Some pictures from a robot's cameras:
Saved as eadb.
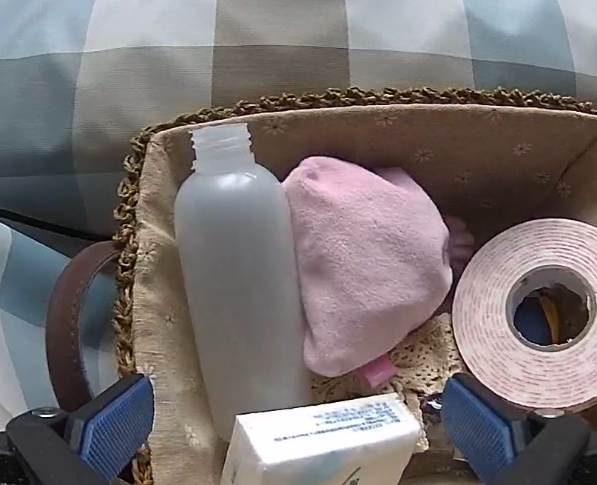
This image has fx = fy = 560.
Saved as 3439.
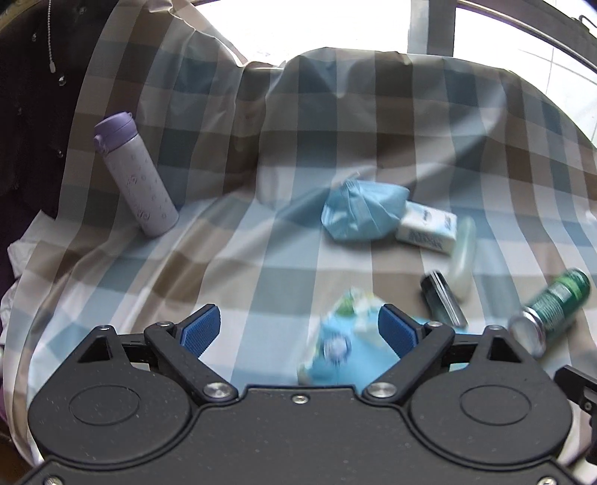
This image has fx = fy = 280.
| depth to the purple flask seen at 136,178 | 0.319 metres |
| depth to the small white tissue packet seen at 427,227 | 0.305 metres |
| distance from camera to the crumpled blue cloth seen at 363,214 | 0.309 metres |
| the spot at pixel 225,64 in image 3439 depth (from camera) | 0.364 metres |
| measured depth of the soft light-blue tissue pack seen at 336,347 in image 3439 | 0.192 metres |
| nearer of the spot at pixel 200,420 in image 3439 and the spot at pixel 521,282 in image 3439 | the spot at pixel 200,420 in image 3439 |
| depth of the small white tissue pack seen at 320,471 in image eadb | 0.187 metres |
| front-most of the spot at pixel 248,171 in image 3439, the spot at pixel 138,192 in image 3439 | the spot at pixel 138,192 in image 3439 |
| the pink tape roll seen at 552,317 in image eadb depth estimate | 0.241 metres |
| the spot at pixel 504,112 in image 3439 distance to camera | 0.342 metres |
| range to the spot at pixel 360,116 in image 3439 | 0.388 metres |
